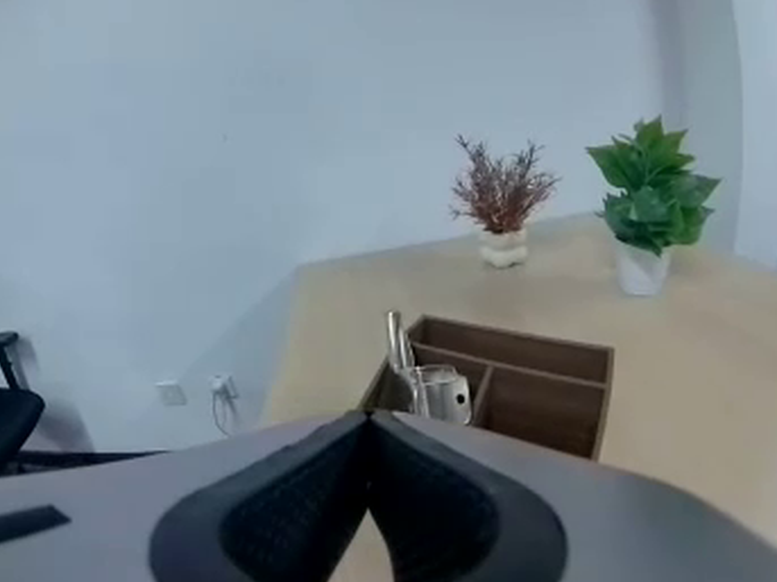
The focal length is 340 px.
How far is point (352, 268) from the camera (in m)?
0.87
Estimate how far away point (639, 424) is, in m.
0.28
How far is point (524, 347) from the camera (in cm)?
29.7
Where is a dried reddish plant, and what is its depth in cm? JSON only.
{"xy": [499, 189], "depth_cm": 67.8}
